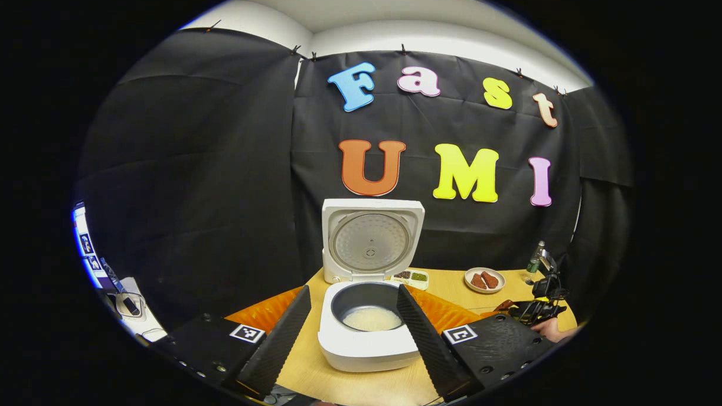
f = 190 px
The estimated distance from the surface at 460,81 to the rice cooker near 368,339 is 1201 mm.
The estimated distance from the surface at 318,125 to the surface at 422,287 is 965 mm.
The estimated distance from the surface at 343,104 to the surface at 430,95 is 444 mm.
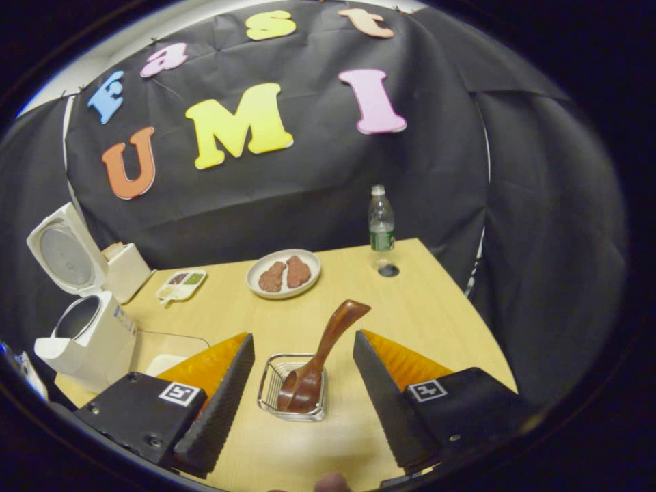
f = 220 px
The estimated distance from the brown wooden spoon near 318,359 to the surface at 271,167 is 655 mm.
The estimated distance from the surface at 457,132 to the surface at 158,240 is 1293 mm.
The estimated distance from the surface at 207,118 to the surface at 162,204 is 416 mm.
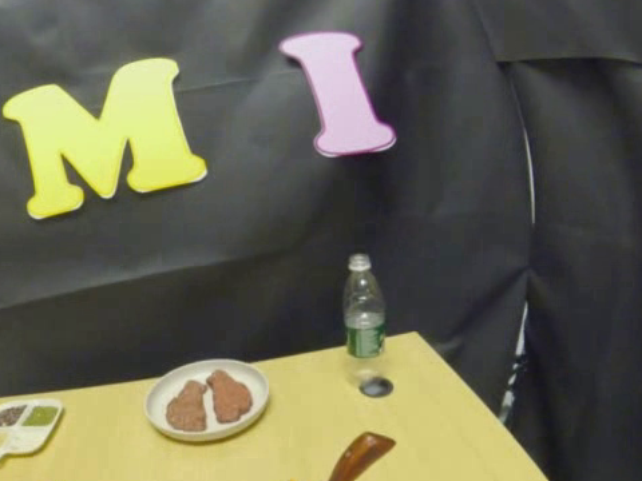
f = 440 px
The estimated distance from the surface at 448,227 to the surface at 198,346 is 627 mm.
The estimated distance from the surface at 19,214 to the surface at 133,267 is 268 mm.
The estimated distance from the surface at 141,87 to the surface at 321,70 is 367 mm.
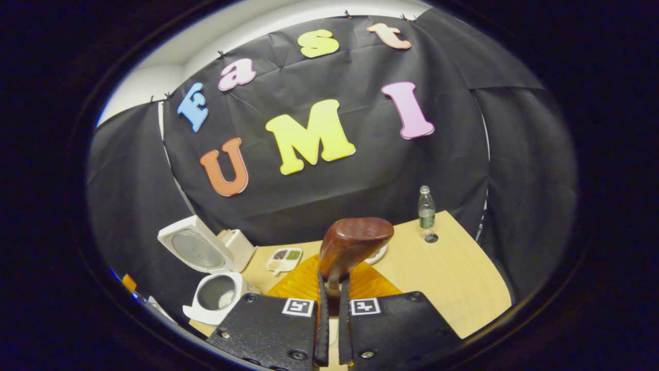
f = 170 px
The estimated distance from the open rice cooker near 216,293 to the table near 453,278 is 798 mm.
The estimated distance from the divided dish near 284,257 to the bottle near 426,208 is 622 mm.
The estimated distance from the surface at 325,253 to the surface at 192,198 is 1104 mm.
